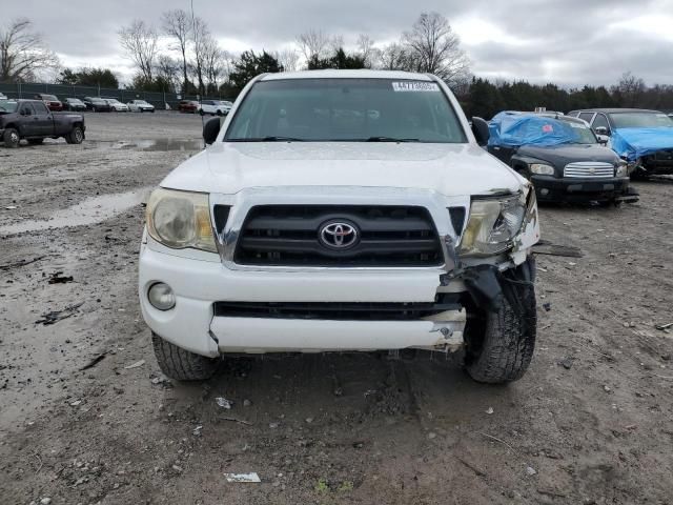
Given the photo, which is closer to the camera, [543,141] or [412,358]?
[412,358]

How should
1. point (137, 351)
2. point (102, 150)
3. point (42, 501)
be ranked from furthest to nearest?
point (102, 150) → point (137, 351) → point (42, 501)

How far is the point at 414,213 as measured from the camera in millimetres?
2402

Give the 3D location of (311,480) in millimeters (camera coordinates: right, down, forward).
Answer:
(-110, 1015, 2363)

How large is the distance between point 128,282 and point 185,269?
9.25ft

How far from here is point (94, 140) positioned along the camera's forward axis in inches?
936

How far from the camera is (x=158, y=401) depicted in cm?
297

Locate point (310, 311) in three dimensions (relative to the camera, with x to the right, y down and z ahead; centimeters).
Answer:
(-12, 27, 242)

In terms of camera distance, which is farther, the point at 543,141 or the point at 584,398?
the point at 543,141

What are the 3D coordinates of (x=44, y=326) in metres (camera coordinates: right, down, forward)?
(-2.18, 0.55, 3.96)

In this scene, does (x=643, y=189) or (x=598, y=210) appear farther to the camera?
(x=643, y=189)

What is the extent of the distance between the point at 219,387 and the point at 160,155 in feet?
53.1

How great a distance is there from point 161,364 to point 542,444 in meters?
2.03

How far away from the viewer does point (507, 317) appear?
2.58 m

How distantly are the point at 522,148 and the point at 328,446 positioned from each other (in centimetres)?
835

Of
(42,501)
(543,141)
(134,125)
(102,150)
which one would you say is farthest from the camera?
(134,125)

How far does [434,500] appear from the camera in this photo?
2.24m

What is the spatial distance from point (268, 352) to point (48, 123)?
20549mm

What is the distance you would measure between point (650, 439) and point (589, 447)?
33 cm

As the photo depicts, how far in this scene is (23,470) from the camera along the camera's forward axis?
2.40 m

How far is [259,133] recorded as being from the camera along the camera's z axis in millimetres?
3805

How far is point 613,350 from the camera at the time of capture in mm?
3633

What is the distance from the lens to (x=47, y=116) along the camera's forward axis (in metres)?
19.4
